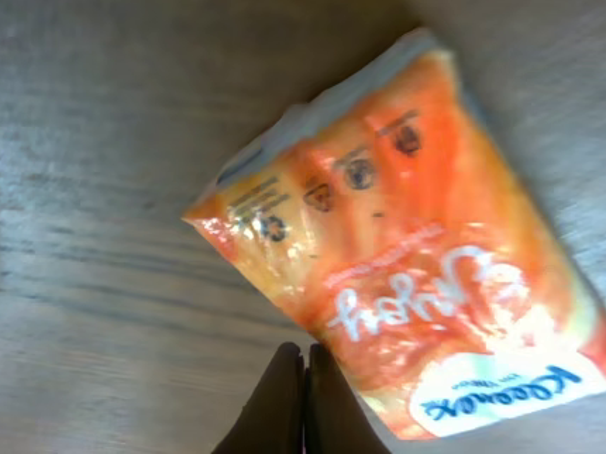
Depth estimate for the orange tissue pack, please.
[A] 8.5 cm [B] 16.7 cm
[A] 8.5 cm
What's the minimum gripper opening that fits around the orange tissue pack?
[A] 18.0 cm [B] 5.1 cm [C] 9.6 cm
[B] 5.1 cm
